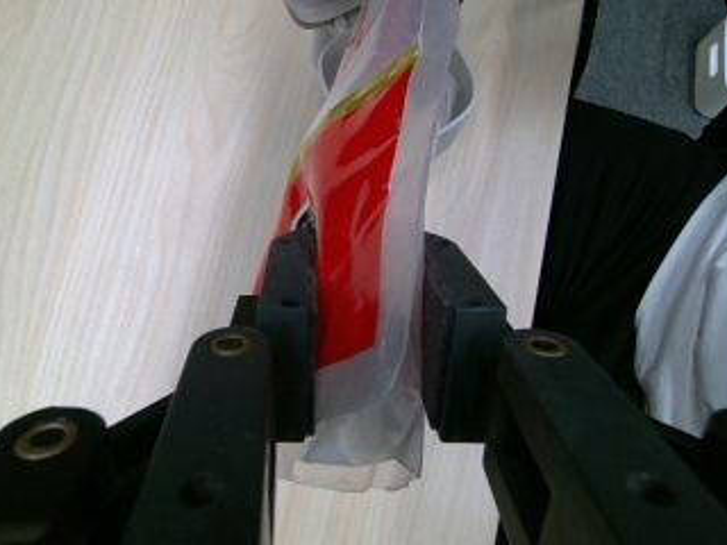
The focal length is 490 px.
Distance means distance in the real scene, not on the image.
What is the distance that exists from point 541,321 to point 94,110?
0.397 metres

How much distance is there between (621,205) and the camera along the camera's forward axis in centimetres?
44.3

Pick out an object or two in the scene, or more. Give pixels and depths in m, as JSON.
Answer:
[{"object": "bag", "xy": [357, 194], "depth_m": 0.098}]

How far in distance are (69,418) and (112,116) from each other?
1.152 ft

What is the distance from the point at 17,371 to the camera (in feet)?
1.028

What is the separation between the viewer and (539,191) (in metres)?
0.364

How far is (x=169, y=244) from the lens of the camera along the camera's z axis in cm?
33.7

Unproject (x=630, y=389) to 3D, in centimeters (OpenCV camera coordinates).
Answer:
(20.4, 9.0, 39.4)

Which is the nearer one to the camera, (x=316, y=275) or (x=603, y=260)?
(x=316, y=275)

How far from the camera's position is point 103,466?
58 millimetres

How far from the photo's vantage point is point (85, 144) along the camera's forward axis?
0.345m

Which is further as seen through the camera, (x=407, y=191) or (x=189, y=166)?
(x=189, y=166)

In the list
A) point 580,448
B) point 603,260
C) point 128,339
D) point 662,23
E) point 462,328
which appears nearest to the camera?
point 580,448

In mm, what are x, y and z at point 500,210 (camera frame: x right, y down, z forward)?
(97, -44, 359)

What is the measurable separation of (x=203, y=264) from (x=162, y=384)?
0.085 metres

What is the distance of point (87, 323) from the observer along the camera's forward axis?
0.323 metres

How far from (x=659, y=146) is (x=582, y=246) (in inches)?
4.81

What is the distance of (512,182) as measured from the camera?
0.363 m
